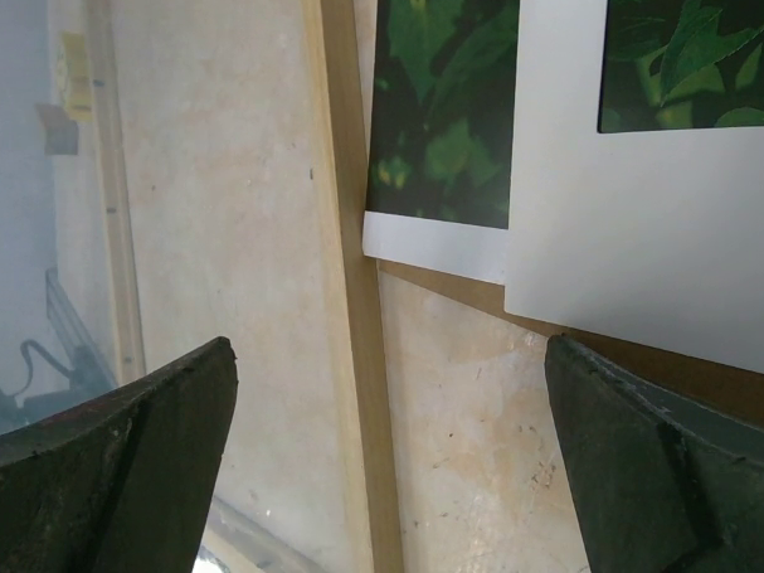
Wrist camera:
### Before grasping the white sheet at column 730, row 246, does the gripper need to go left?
nope

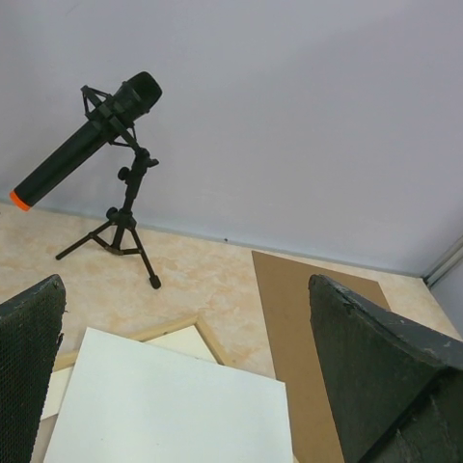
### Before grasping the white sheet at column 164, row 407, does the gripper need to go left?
yep

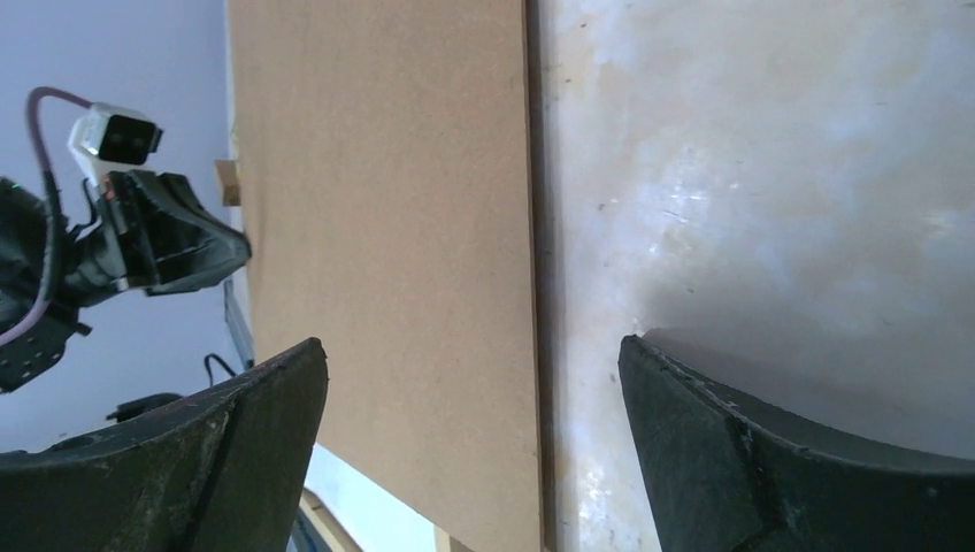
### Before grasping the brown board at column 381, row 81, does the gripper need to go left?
yep

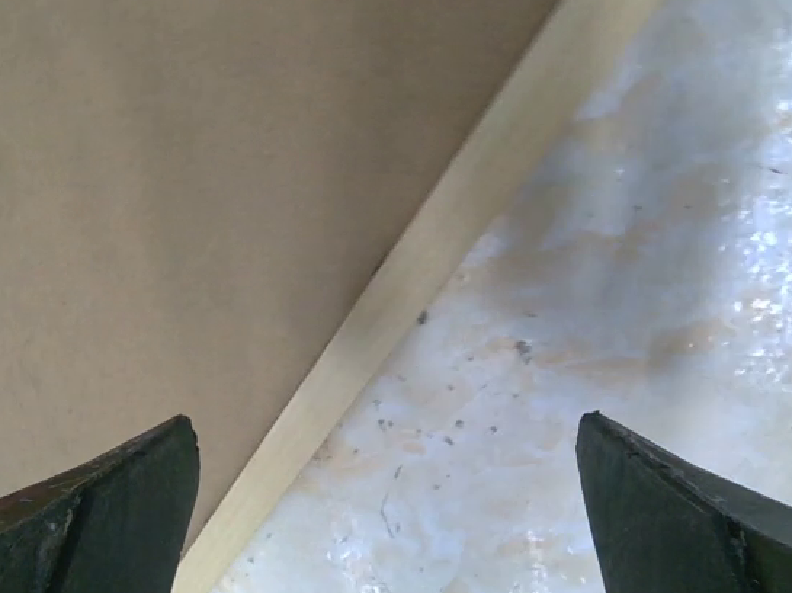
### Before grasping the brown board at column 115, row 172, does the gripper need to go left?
yep

